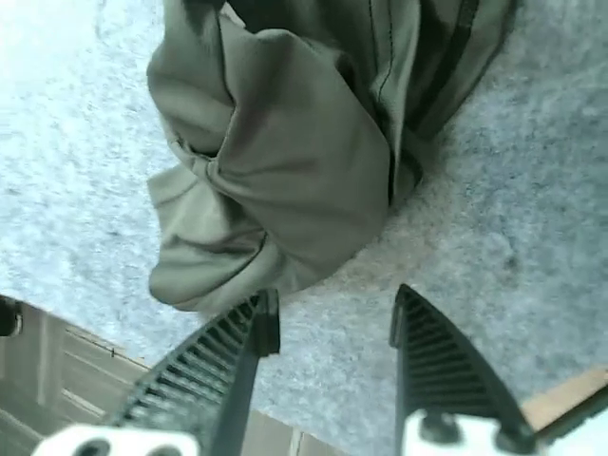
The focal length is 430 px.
**Question:** Quick one: depth of the spot at (476, 371)?
**Answer:** 92 millimeters

**Question:** From where this photo was taken, how far away is the spot at (25, 385)?
**Answer:** 1494 millimeters

**Question:** Is the spot at (38, 192) or the spot at (44, 366) the nearer one?
**Answer:** The spot at (38, 192)

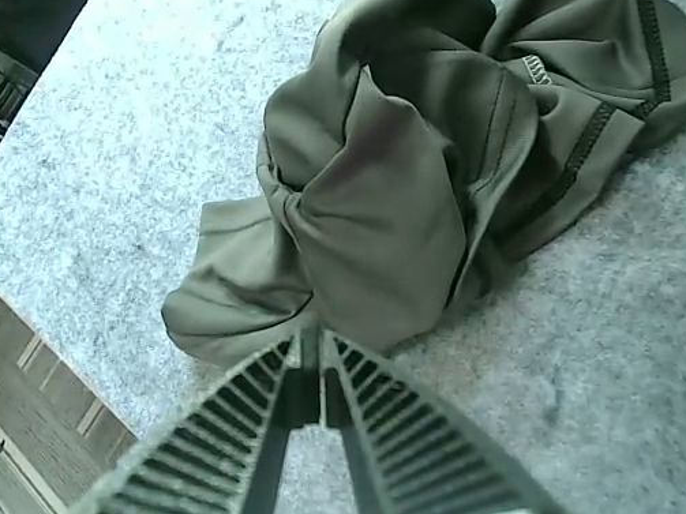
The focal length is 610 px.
**Question:** Quick one: depth of the spot at (288, 56)?
**Answer:** 346 millimeters

**Question:** From where this photo was taken, how far away is the spot at (4, 86)?
**Answer:** 1379 millimeters

**Question:** Is the spot at (139, 269) or the spot at (21, 116) the nearer one?
**Answer:** The spot at (139, 269)

